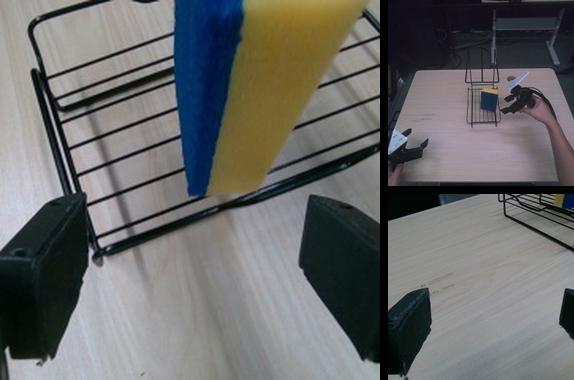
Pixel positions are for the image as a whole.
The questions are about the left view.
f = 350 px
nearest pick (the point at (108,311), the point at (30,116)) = The point at (108,311)
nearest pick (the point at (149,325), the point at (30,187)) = The point at (149,325)
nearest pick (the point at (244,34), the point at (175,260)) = The point at (244,34)
